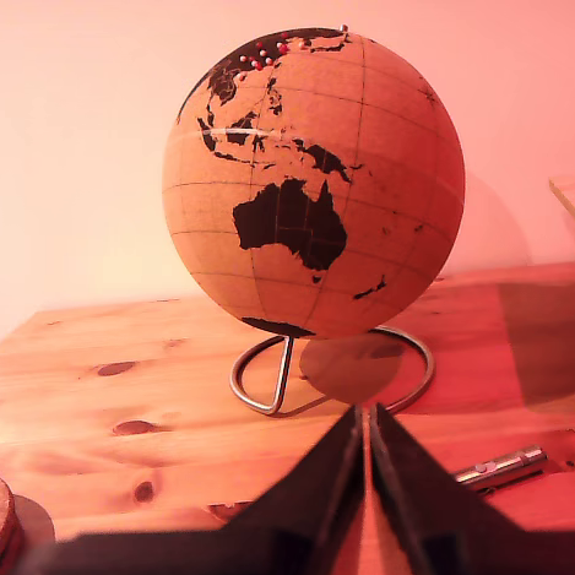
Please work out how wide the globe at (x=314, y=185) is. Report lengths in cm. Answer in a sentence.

My estimate is 22.5 cm.

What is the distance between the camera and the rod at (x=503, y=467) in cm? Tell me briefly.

Roughly 37.7 cm from the viewpoint.

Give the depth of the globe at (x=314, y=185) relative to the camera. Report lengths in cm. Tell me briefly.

Maybe 36.8 cm.

